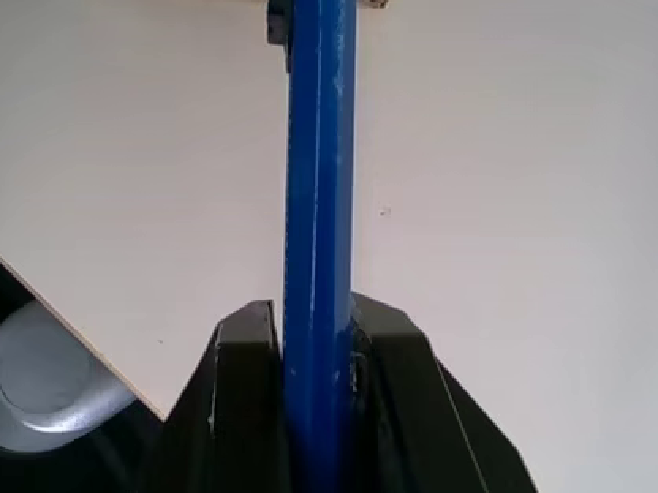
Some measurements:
Operator: Find the depth of the spot at pixel column 419, row 403. A rough figure will do.
Robot: Looks like 68 mm.
Operator: What's the distance from my viewpoint to the spot at pixel column 13, row 416? A rough figure will do.
Robot: Looks like 334 mm.
Operator: What distance separates the spot at pixel column 315, row 10 from the camera? A rough figure will do.
Robot: It's roughly 71 mm from the lens.
